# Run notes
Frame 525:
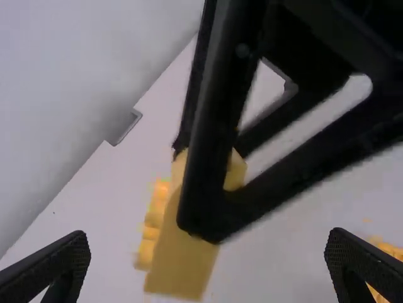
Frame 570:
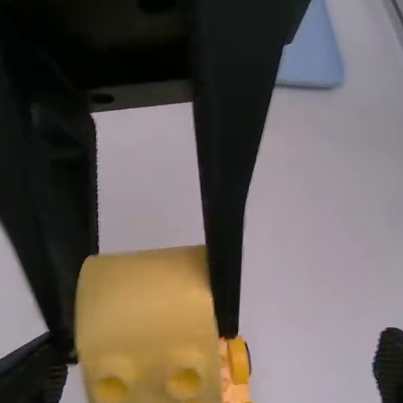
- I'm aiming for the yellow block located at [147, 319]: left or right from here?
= left
